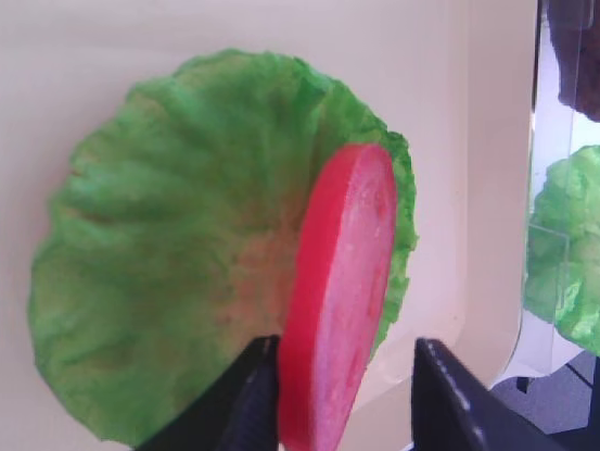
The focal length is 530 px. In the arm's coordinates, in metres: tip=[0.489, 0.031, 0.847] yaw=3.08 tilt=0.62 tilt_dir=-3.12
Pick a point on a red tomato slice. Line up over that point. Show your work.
Red tomato slice: at (337, 325)
Spot straight below the gripper: (256, 291)
Error right in the picture ≈ -0.008 m, after correcting for the viewing angle (in raw pixels, the point is right of the landing spot)
Error up in the picture ≈ 0.013 m, after correcting for the viewing angle (in raw pixels, the point is below the landing spot)
Picture right, in the arm's axes = (cos(yaw), sin(yaw)) = (cos(3.08), sin(3.08)) = (-0.998, 0.062)
Picture up, in the arm's axes = (-sin(yaw), cos(yaw)) = (-0.062, -0.998)
Move = error right · picture right + error up · picture up = -0.008 · (-0.998, 0.062) + 0.013 · (-0.062, -0.998) = (0.007, -0.013) m
Goal = tip + move = (0.489, 0.031) + (0.007, -0.013) = (0.496, 0.018) m
Distance to move = √(0.007² + (-0.013)²) = 0.015 m
Lined up to begin with (within 0.02 m)? 0.015 < 0.02, so yes
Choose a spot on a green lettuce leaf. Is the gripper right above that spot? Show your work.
Green lettuce leaf: at (160, 283)
Spot straight below the gripper: (256, 291)
Error right in the picture ≈ -0.028 m
Error up in the picture ≈ 0.009 m
Picture right, in the arm's axes = (cos(yaw), sin(yaw)) = (cos(3.08), sin(3.08)) = (-0.998, 0.062)
Picture up, in the arm's axes = (-sin(yaw), cos(yaw)) = (-0.062, -0.998)
Move = error right · picture right + error up · picture up = -0.028 · (-0.998, 0.062) + 0.009 · (-0.062, -0.998) = (0.027, -0.011) m
Goal = tip + move = (0.489, 0.031) + (0.027, -0.011) = (0.516, 0.020) m
Distance to move = √(0.027² + (-0.011)²) = 0.029 m
Lined up (within 0.02 m)? 0.029 ≥ 0.02, so no
